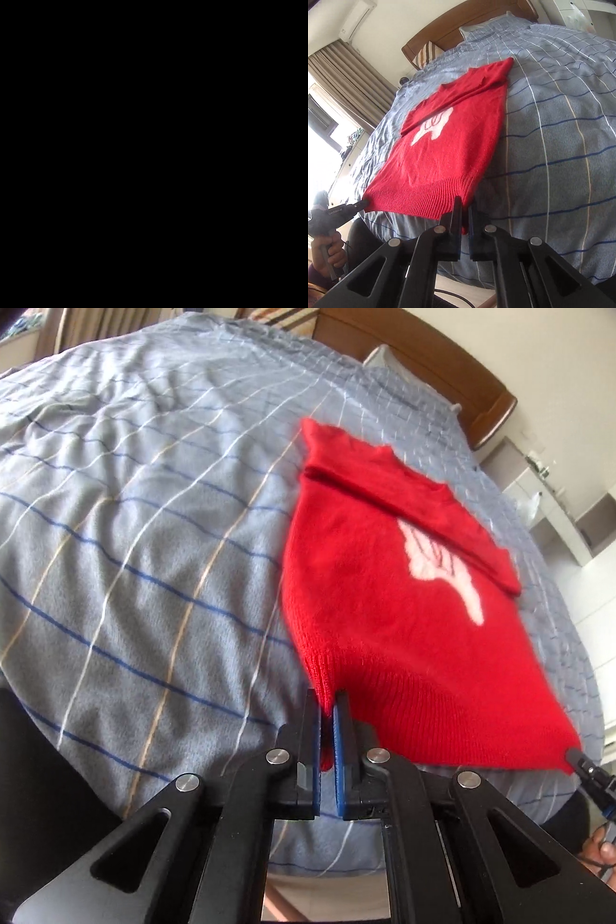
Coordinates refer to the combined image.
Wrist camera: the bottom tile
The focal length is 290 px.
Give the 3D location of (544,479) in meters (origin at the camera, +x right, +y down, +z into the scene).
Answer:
(1.598, -0.957, 1.348)

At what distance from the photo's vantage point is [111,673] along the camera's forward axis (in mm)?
115

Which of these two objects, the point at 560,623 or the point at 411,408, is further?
the point at 411,408

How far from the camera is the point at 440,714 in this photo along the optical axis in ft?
0.495

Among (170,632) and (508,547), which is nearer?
(170,632)

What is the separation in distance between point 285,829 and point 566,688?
1.769ft

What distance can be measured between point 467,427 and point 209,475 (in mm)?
2023

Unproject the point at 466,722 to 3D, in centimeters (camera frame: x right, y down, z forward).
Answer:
(9.9, 6.7, 15.5)

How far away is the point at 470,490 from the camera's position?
651 millimetres

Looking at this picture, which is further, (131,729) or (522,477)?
(522,477)

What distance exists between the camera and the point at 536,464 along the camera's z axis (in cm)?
140.3

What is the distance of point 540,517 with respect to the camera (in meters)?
1.501

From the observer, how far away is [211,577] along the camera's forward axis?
0.562ft

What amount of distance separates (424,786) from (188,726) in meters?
0.105

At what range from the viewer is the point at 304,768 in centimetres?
7.5

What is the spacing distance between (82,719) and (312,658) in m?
0.115

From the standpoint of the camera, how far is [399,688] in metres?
0.146
